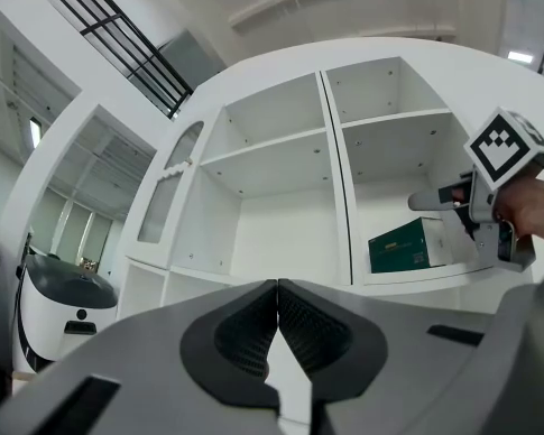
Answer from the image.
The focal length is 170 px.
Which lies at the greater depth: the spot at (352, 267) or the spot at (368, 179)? spot at (368, 179)
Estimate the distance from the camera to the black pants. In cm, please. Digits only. Not in this picture
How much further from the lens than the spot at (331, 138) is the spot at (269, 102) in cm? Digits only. 25.1
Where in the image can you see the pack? (411, 247)
